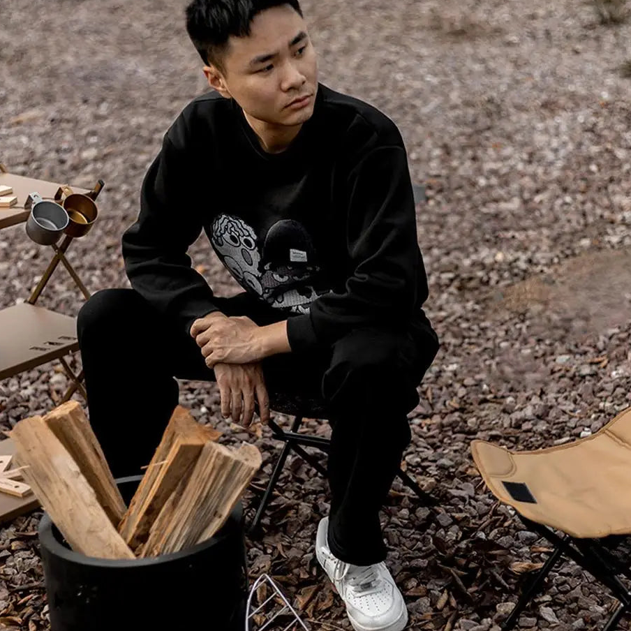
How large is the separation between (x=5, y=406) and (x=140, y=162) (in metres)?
2.51

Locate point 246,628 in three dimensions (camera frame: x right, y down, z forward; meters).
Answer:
(-0.15, 0.70, 2.17)

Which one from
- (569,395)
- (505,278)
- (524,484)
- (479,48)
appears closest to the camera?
(524,484)

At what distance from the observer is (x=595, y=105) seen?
6324 mm

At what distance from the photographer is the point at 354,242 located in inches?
99.7

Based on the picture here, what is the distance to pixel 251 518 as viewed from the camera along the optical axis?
3061 millimetres

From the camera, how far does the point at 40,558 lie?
295cm

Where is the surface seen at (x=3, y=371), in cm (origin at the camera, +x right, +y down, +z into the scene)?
(-95, 17, 294)

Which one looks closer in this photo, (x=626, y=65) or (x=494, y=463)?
(x=494, y=463)

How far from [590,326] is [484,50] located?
3800mm

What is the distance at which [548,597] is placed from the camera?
8.70 ft

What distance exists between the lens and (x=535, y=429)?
3.47 m

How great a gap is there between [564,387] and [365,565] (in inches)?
59.7

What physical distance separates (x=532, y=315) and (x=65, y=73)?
453 cm

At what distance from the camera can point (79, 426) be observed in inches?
85.5

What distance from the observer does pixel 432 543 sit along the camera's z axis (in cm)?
290

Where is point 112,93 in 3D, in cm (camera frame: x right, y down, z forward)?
(-147, -160, 699)

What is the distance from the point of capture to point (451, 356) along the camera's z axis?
13.5 ft

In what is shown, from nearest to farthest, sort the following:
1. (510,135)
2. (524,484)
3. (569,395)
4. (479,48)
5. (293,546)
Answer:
1. (524,484)
2. (293,546)
3. (569,395)
4. (510,135)
5. (479,48)

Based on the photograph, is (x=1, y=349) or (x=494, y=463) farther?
(x=1, y=349)

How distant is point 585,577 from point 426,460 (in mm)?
768

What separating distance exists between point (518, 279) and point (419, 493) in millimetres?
1959
